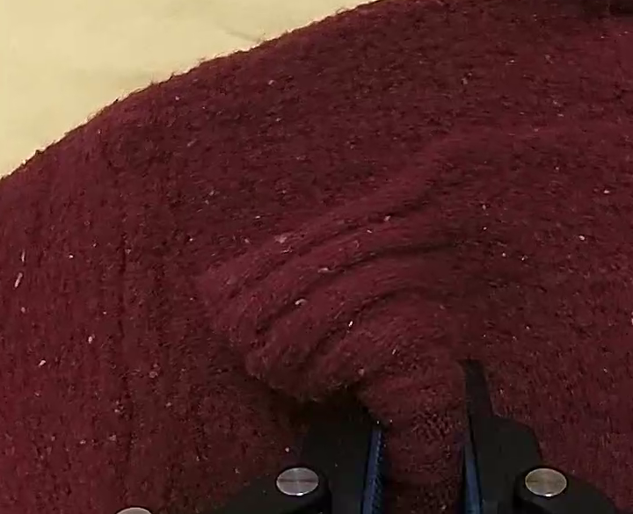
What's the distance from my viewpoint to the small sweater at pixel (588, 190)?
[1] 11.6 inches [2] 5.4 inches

2

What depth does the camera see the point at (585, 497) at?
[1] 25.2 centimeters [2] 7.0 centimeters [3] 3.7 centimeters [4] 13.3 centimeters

2

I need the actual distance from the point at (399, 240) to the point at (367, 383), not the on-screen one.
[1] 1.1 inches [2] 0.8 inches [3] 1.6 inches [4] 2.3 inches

3

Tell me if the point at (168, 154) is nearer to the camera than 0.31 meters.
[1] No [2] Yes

2

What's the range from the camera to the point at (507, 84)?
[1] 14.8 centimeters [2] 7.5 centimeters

1

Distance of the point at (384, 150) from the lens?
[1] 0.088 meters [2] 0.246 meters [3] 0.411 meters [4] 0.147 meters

4

